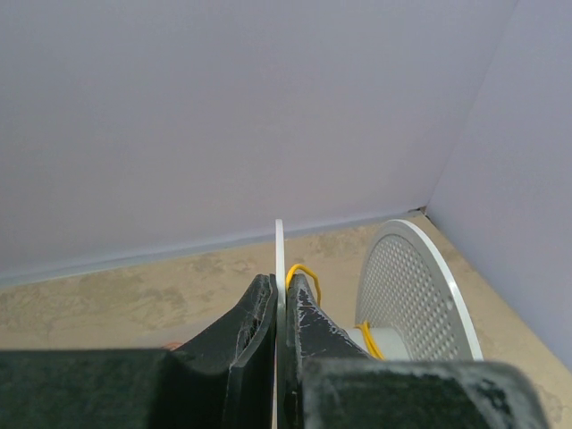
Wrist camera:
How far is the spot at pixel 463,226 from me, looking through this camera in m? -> 0.956 m
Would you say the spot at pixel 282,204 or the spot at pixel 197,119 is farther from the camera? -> The spot at pixel 282,204
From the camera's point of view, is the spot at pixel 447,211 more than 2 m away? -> No
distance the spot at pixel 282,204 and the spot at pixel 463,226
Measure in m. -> 0.470 m
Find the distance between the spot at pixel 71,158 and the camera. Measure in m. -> 0.642 m
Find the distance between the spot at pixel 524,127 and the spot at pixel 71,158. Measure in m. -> 0.858 m
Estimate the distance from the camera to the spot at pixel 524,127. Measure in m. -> 0.767 m
